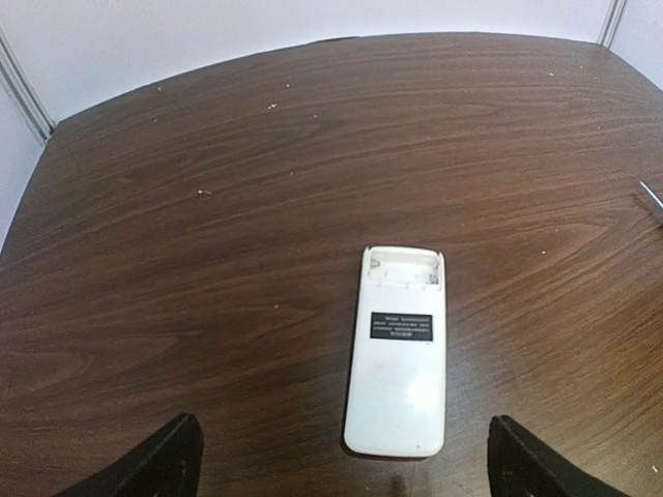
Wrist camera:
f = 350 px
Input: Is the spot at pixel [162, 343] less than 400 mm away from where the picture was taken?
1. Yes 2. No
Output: 1
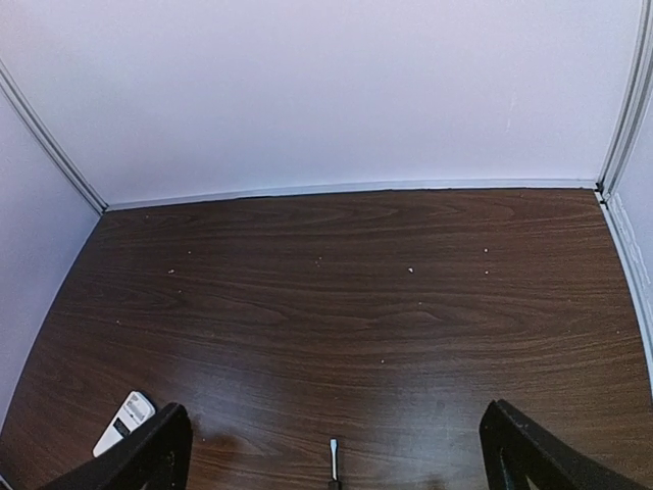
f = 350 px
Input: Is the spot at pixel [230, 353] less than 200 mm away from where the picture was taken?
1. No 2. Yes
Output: 1
